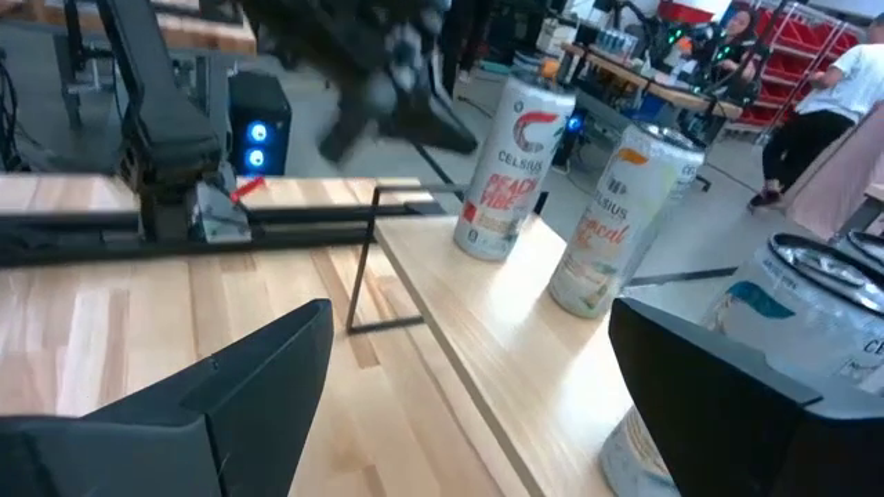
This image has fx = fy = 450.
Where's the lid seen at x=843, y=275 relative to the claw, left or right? Right, as far as I can tell.
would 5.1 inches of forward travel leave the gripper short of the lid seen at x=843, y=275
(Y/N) N
